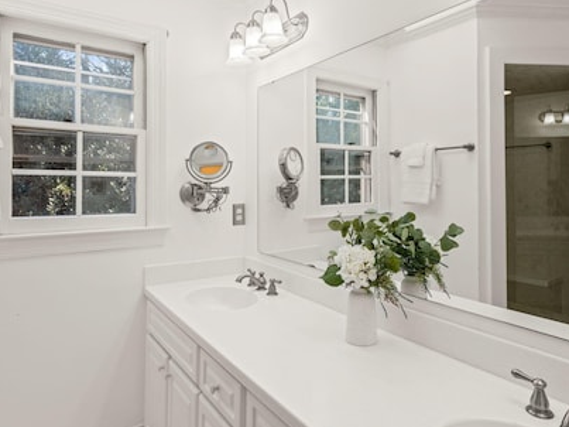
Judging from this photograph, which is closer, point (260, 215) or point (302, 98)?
point (302, 98)

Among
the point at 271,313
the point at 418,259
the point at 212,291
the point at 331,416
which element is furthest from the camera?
the point at 212,291

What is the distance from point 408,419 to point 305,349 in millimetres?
459

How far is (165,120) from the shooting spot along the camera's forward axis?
213 cm

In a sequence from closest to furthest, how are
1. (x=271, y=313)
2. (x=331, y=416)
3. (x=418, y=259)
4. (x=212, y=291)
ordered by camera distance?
(x=331, y=416)
(x=418, y=259)
(x=271, y=313)
(x=212, y=291)

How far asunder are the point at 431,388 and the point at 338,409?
0.27 metres

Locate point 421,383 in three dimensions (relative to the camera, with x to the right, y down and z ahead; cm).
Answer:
(37, 45, 108)

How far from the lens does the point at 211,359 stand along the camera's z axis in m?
1.43

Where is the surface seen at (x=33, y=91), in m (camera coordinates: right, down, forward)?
(-1.17, -0.58, 1.90)

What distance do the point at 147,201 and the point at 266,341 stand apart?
1114mm

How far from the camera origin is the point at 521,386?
104cm

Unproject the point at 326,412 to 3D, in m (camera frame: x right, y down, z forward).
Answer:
(0.10, 0.46, 0.96)

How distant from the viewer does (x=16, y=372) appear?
193cm

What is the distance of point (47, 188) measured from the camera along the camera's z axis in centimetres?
196

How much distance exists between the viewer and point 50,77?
1937mm

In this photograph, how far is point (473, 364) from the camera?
3.81 ft

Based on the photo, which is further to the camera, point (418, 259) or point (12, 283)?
point (12, 283)

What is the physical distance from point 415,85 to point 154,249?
155cm

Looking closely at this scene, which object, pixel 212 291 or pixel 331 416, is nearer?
pixel 331 416

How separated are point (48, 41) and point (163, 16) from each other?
0.56 metres

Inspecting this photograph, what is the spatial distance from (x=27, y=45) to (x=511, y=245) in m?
2.20

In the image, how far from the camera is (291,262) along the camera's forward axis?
2062 mm

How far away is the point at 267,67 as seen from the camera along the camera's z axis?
7.14 feet
